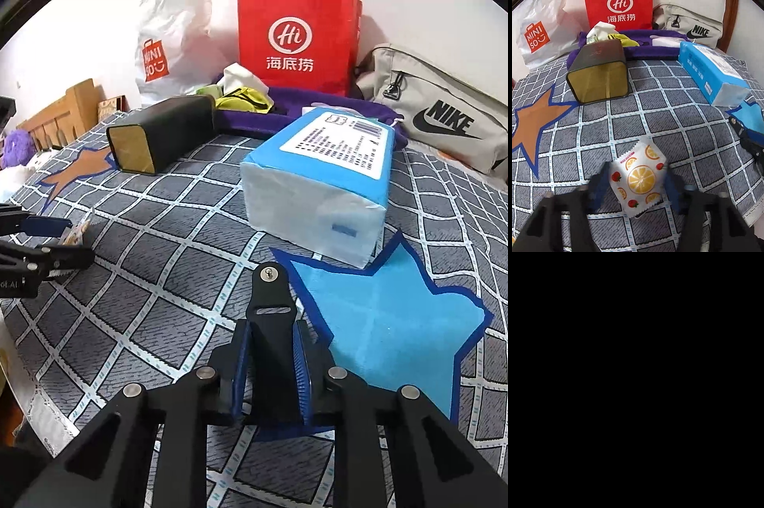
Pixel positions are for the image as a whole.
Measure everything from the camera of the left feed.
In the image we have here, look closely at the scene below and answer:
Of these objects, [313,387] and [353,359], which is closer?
[313,387]

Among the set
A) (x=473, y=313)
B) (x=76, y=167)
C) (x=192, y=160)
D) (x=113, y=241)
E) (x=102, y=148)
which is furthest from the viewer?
(x=102, y=148)

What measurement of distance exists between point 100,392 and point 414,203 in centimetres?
29.3

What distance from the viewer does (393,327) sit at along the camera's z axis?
11.6 cm

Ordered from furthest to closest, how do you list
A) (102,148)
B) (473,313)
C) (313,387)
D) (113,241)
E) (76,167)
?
(102,148), (76,167), (113,241), (473,313), (313,387)

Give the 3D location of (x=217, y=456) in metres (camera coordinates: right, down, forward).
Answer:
(-0.019, 0.090, 0.079)

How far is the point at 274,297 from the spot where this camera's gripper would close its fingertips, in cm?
1.9

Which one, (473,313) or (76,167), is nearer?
(473,313)

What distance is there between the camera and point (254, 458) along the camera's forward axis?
7.8cm

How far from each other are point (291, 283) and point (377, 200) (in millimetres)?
68

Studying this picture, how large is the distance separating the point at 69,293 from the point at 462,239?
0.324 metres

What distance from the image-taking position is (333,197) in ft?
0.402

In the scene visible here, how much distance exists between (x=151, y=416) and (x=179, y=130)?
0.874 ft

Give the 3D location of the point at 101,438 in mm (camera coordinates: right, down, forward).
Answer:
(-48, 54, 45)

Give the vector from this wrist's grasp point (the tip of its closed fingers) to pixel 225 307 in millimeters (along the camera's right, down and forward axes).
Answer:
(-27, -13, 7)

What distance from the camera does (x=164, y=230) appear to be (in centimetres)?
17.6

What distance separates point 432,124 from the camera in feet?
0.954

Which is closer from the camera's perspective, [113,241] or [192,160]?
[113,241]

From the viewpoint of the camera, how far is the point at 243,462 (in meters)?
0.077

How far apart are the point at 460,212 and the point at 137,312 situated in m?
0.291

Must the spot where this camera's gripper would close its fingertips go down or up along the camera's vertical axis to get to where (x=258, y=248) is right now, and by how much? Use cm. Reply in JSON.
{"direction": "up", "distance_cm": 4.7}

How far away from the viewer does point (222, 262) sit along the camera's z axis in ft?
0.501

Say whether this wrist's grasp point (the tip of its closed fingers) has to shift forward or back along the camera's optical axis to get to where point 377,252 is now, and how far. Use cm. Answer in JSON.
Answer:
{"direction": "forward", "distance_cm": 3.0}

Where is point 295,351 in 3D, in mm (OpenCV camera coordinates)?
(19, 45, 103)

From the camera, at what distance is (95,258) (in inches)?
6.42

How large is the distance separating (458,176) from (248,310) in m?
0.369

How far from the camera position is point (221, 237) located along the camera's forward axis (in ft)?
0.550
